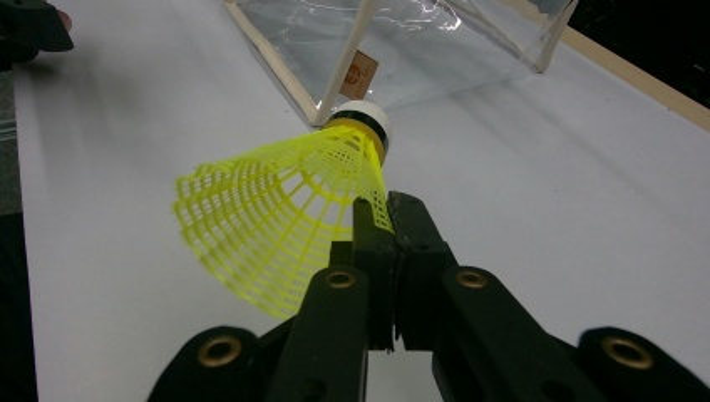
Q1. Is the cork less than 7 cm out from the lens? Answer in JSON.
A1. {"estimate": false}

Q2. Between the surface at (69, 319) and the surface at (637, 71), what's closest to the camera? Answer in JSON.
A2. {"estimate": "surface at (69, 319)"}

